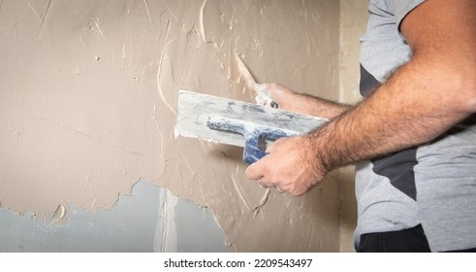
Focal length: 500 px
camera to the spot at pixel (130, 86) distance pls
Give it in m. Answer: Roughly 0.888 m from the viewpoint.
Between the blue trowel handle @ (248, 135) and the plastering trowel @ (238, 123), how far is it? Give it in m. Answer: About 0.025 m.
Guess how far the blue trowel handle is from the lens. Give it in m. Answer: I'd say 0.829 m.
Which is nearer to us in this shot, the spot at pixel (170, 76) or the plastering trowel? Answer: The plastering trowel, it seems.
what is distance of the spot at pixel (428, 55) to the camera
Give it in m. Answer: That's 0.646 m.
